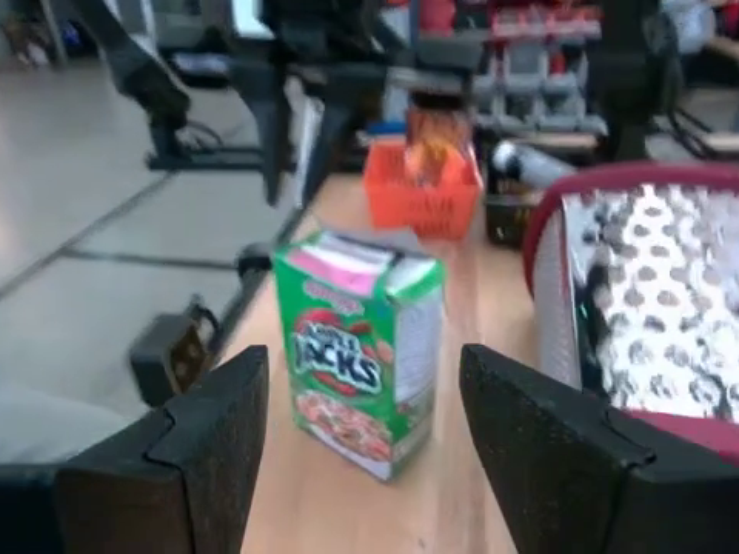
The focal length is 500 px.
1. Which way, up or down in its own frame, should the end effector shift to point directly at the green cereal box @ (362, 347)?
For pointing at the green cereal box @ (362, 347), the required vertical shift in the gripper's own frame is down.
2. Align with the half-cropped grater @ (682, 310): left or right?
Hmm, right.
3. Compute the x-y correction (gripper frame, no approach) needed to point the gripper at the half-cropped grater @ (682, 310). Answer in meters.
Move the gripper 0.159 meters to the right and 0.037 meters down.
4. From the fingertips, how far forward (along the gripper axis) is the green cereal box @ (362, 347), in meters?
Looks like 0.111 meters.
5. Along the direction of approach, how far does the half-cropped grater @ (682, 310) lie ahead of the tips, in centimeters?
Something like 11.2 centimeters.
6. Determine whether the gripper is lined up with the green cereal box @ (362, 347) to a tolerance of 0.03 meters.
No
